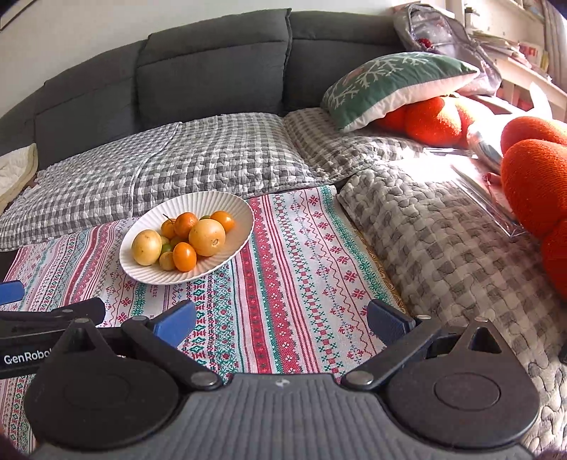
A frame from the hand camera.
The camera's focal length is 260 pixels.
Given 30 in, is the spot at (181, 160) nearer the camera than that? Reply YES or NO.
YES

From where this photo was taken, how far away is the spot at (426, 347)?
6.8 cm

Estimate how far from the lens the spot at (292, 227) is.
40.1 cm

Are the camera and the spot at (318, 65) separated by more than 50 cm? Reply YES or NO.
YES

